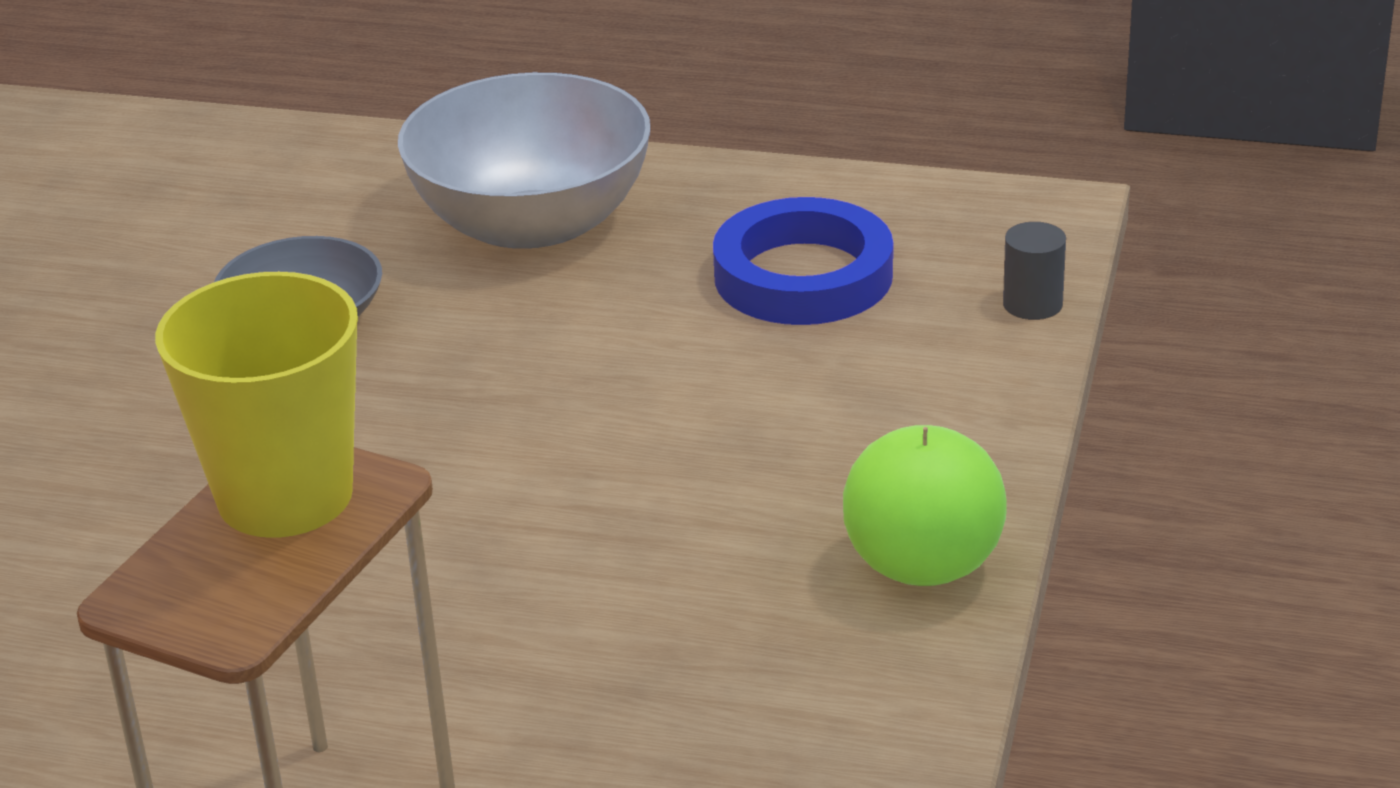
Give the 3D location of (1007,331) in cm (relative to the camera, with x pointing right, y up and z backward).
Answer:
(18.2, 3.7, -150.5)

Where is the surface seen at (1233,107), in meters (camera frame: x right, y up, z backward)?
(0.650, 0.349, -3.094)

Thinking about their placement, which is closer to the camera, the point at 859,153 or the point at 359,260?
the point at 359,260

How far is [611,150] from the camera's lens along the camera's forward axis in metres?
1.646

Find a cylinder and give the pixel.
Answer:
(1034, 270)

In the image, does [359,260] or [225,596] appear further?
[359,260]

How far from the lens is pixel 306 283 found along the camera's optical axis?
42.32 inches

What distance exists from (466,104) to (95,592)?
67.2 cm

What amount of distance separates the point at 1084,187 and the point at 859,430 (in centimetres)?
30.5

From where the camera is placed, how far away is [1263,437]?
2.615 m

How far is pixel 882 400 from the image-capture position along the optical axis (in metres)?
1.452

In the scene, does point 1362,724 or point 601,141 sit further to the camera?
point 1362,724

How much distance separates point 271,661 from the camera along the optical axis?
101.4cm

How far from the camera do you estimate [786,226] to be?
158.7cm

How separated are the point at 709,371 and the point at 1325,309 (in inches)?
58.74

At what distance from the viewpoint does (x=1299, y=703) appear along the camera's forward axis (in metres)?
2.282

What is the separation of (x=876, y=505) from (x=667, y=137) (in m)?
1.953

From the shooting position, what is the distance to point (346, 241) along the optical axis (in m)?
1.564

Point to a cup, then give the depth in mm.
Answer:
(274,421), 1028 mm
